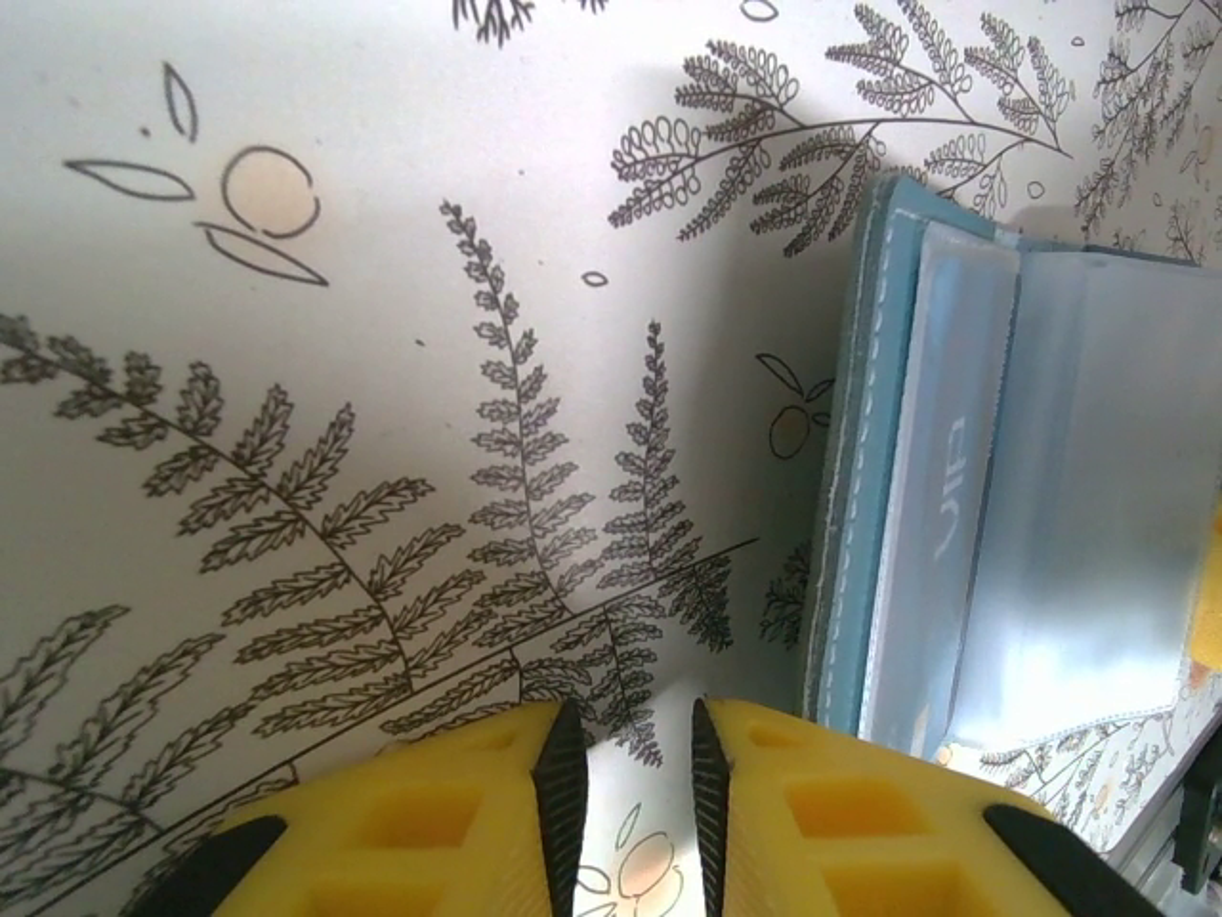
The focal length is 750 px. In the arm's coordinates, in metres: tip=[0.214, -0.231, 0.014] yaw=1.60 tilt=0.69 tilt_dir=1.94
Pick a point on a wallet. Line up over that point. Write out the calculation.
Wallet: pixel (1020, 495)
Where the gripper would land: (608, 715)
Gap right in the image ≈ 0.058 m
Gap up in the image ≈ 0.023 m
Image right, in the arm's axes = (cos(yaw), sin(yaw)) = (cos(1.60), sin(1.60)) = (-0.029, 1.000)
Image up, in the arm's axes = (-sin(yaw), cos(yaw)) = (-1.000, -0.029)
Move = gap right × image right + gap up × image up = 0.058 × (-0.029, 1.000) + 0.023 × (-1.000, -0.029) = (-0.025, 0.057) m
Goal = tip + move = (0.214, -0.231) + (-0.025, 0.057) = (0.189, -0.174) m
Length of the move = √((-0.025)² + 0.057²) = 0.062 m
Lined up before moving (within 0.02 m)? 0.062 ≥ 0.02, so no
